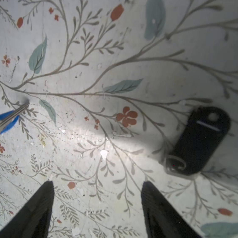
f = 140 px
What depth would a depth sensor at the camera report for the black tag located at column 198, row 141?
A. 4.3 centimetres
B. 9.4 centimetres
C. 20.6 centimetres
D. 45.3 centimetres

B.

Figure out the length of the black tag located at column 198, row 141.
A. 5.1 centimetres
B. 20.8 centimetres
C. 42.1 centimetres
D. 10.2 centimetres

A.

